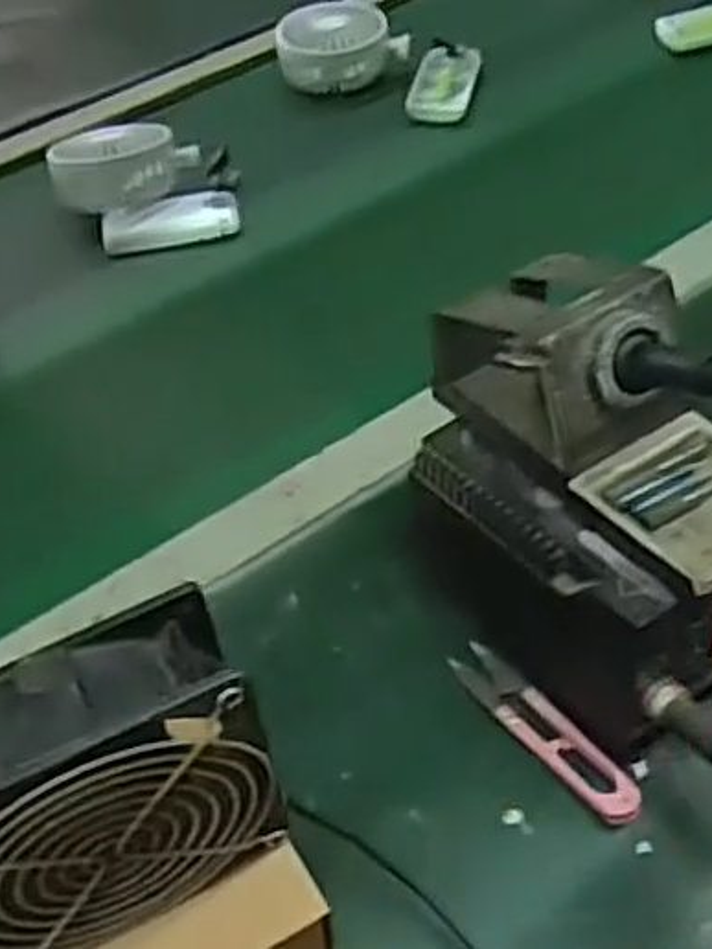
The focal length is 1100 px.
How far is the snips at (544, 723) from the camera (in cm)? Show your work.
Edges: (452, 658), (630, 822)
Physical span ~ 10.7 cm
Span in the image = sqrt((630 - 452)**2 + (822 - 658)**2) = 242 px
Depth = focal length * physical span / span in the image = 1100 * 10.7 / 242 = 48.6 cm
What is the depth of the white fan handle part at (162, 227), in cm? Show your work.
Edges: (101, 234), (239, 210)
Physical span ~ 9.9 cm
Span in the image = sqrt((239 - 101)**2 + (234 - 210)**2) = 140 px
Depth = focal length * physical span / span in the image = 1100 * 9.9 / 140 = 77.8 cm
